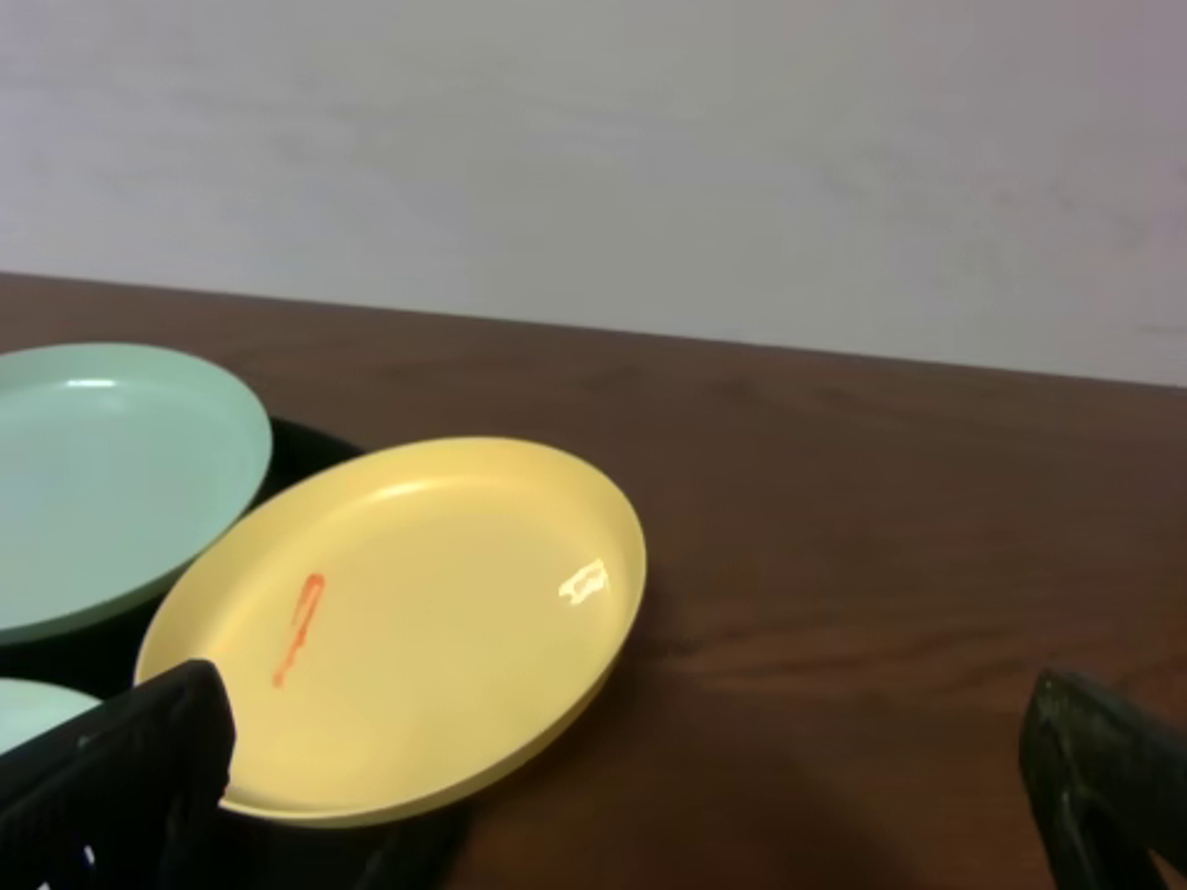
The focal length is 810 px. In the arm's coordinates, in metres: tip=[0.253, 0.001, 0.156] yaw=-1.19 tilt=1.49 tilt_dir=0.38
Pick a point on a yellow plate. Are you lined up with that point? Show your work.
Yellow plate: pixel (414, 619)
Going straight down, the gripper lands: below the picture
Error right in the picture: about -0.073 m
Error up in the picture: about 0.177 m
Picture right, in the arm's axes = (cos(yaw), sin(yaw)) = (cos(-1.19), sin(-1.19)) = (0.372, -0.928)
Picture up, in the arm's axes = (-sin(yaw), cos(yaw)) = (0.928, 0.372)
Move = error right * picture right + error up * picture up = -0.073 * (0.372, -0.928) + 0.177 * (0.928, 0.372) = (0.137, 0.134) m
Target = tip + move = (0.253, 0.001) + (0.137, 0.134) = (0.390, 0.135) m
Distance to move = sqrt(0.137^2 + 0.134^2) = 0.192 m
Lined up (within 0.02 m)? 0.192 >= 0.02, so no
